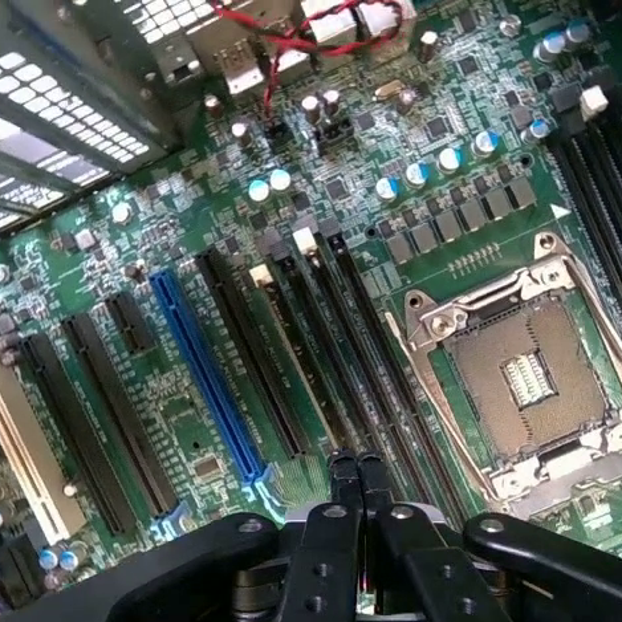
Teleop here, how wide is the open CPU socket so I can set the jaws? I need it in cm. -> 7.6 cm.
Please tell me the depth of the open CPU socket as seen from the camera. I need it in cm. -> 20.8 cm.
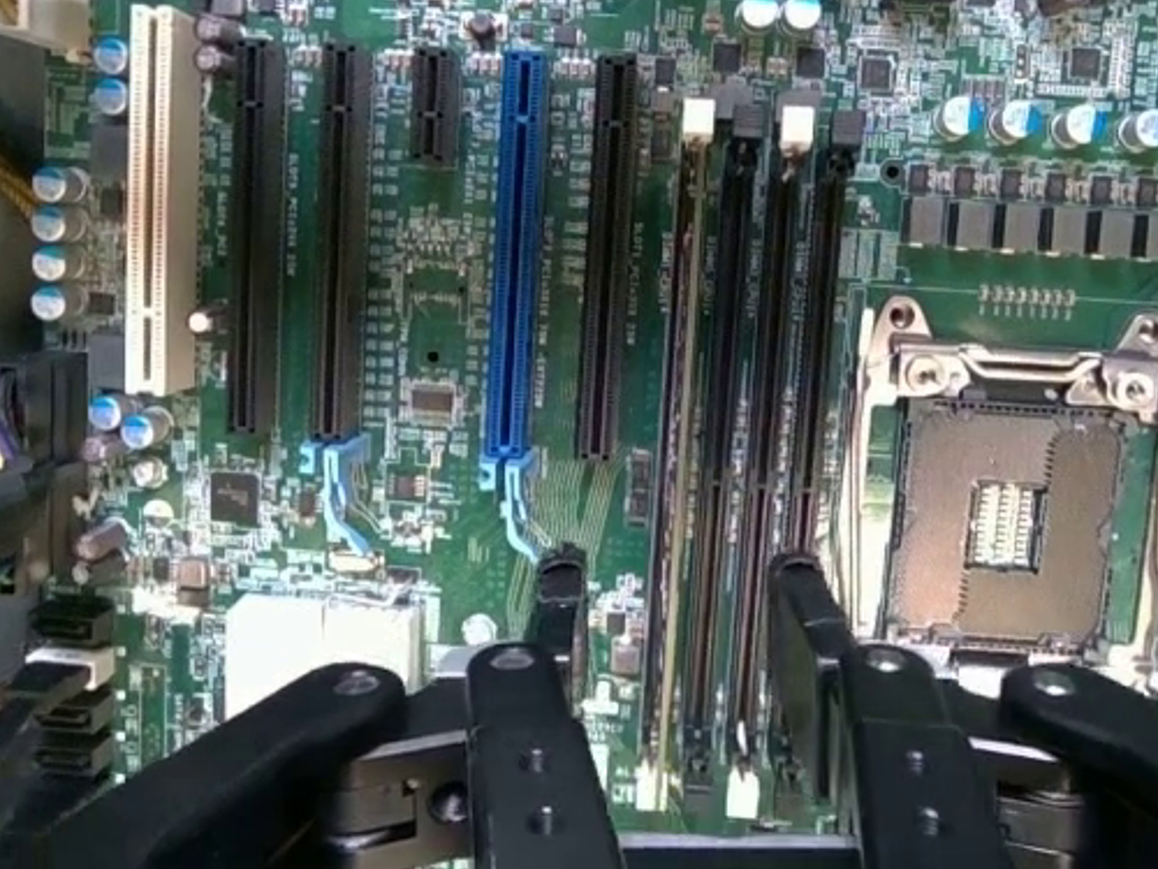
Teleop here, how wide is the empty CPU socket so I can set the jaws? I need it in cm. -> 4.7 cm.
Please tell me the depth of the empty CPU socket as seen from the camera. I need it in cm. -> 20.9 cm.
